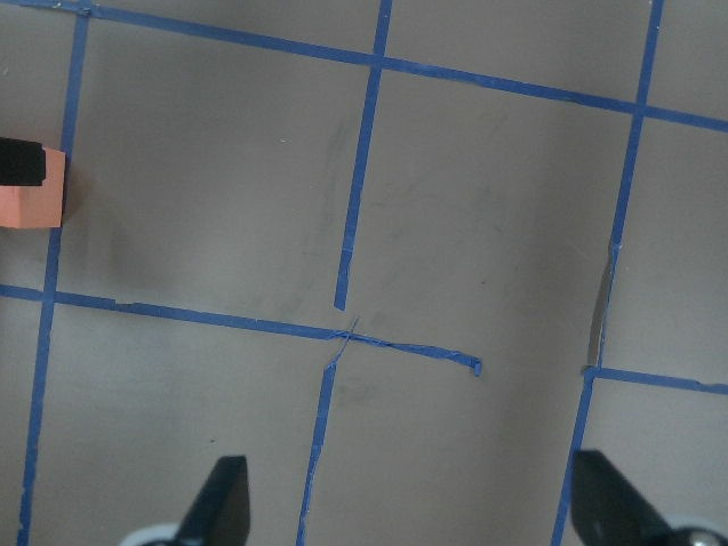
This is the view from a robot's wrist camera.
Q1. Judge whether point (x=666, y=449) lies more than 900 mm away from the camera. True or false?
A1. false

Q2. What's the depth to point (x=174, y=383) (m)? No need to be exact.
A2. 0.47 m

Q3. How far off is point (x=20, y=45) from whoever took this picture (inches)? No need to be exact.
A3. 17 in

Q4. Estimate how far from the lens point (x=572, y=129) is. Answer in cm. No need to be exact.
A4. 47 cm

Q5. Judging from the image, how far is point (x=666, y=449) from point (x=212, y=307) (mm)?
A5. 444 mm

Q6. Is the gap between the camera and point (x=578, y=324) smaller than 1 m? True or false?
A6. true

